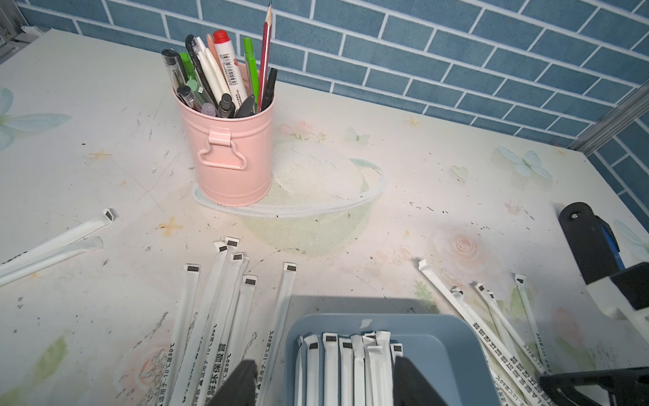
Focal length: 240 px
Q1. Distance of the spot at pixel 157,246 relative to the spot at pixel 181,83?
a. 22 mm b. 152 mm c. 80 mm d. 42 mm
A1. b.

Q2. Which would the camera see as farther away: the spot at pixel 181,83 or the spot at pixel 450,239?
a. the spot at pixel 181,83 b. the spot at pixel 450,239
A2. b.

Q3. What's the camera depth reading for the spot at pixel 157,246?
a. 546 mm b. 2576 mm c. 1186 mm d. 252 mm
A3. d.

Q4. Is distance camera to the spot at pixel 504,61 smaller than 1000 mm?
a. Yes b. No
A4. a.

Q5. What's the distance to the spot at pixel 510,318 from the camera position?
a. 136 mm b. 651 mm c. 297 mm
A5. c.

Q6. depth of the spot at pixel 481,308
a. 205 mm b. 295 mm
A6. b.

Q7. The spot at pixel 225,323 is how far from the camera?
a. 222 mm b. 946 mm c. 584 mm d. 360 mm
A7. a.

